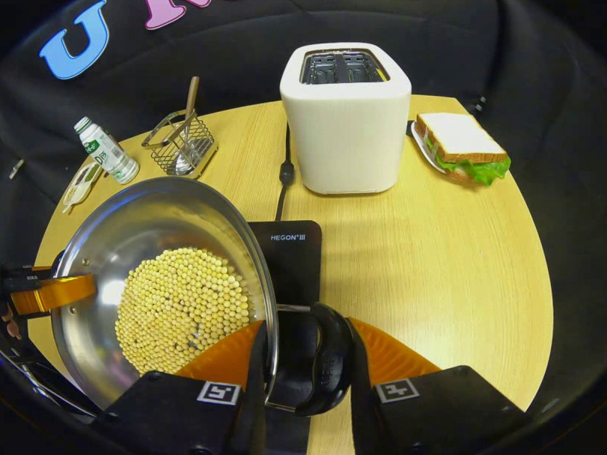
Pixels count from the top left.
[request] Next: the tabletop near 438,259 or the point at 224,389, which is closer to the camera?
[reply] point at 224,389
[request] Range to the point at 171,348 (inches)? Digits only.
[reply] 6.7
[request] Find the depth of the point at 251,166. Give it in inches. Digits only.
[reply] 14.7
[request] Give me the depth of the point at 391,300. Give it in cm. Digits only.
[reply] 22.9
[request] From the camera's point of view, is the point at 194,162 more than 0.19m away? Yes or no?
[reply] yes
